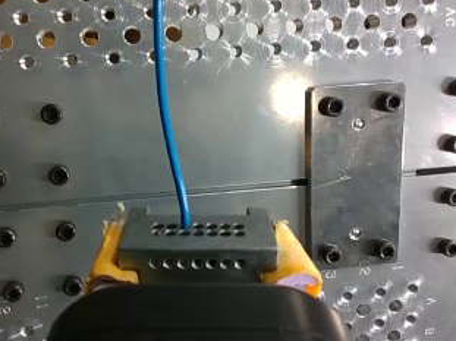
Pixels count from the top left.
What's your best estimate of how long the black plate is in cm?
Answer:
Approximately 9.9 centimeters.
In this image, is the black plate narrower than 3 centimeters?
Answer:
Nope.
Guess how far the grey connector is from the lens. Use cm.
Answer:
Approximately 11.3 centimeters.
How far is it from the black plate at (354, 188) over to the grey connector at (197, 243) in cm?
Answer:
Approximately 15.2 centimeters.
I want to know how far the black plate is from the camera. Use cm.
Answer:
Approximately 23.7 centimeters.
